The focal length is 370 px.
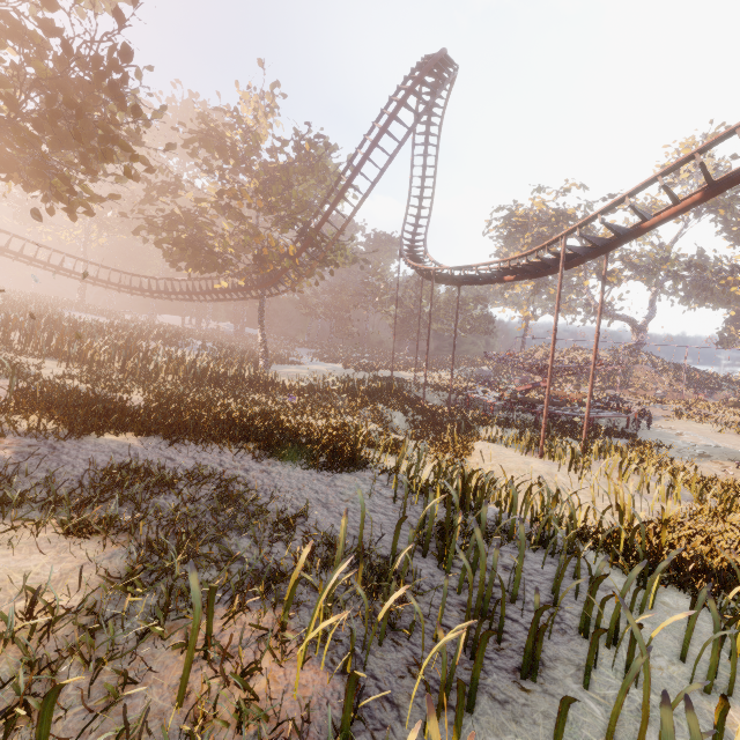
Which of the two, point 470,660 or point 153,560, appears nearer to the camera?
point 470,660

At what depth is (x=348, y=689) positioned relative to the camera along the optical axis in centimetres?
247

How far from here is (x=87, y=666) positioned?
9.60ft

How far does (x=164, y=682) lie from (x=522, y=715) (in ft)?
9.67

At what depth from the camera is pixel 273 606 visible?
155 inches

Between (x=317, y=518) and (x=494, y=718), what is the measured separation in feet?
12.1

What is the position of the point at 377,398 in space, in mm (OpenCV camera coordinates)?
(458, 1726, 22547)

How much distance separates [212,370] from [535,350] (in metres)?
56.4

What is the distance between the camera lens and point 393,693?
126 inches

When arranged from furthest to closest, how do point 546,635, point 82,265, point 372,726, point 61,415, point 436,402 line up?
point 82,265
point 436,402
point 61,415
point 546,635
point 372,726

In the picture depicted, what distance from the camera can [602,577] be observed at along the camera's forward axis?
13.6 feet

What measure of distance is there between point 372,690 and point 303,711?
0.62 meters

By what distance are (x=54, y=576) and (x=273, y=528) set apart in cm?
244

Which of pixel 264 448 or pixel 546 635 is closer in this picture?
pixel 546 635

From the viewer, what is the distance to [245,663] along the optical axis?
323cm

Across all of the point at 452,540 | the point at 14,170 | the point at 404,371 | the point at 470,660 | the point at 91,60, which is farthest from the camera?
the point at 404,371

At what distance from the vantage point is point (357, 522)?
6.39m

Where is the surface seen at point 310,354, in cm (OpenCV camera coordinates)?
(-1073, -281, 6669)

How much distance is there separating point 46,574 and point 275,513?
293 cm

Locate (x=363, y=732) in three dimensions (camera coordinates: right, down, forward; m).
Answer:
(-0.05, 2.76, 2.82)

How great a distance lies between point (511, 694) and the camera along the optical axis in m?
3.41

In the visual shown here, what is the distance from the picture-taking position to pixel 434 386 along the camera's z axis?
31812mm

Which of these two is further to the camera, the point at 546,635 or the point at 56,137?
the point at 56,137
